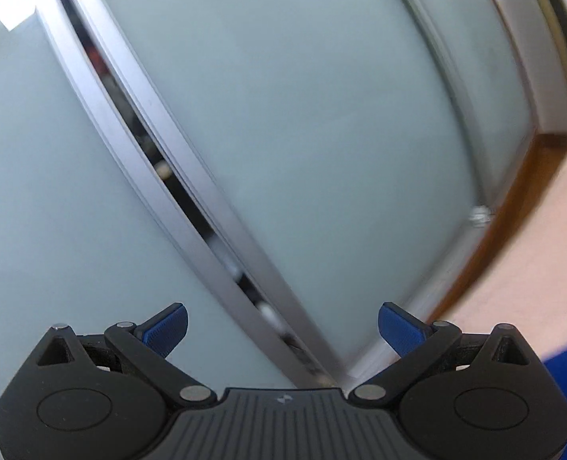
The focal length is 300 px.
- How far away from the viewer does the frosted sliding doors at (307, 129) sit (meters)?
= 0.49
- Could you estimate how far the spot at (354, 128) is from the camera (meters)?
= 0.53
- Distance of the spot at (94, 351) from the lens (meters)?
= 0.08
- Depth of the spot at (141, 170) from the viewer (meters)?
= 0.34
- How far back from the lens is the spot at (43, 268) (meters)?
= 0.30
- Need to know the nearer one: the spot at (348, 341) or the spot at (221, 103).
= spot at (221, 103)
